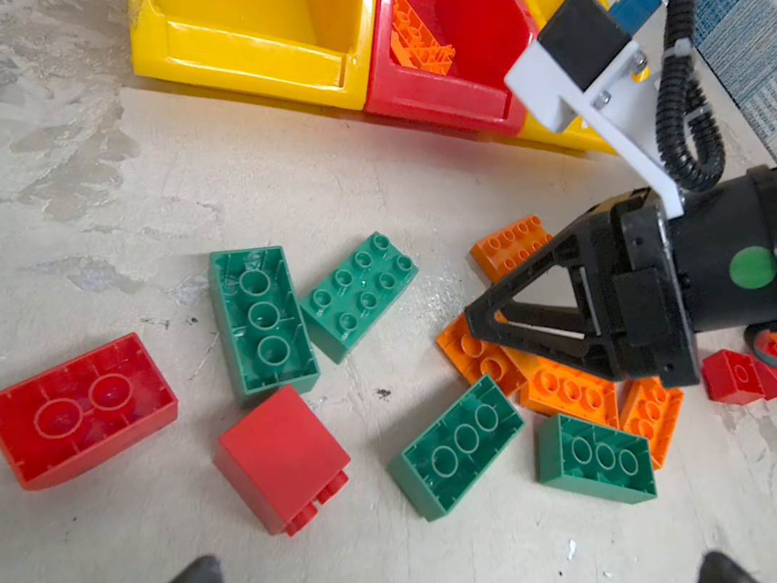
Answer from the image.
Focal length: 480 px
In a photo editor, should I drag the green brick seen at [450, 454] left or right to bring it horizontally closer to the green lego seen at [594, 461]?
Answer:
Right.
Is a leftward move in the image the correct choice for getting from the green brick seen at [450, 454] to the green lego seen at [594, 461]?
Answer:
No.
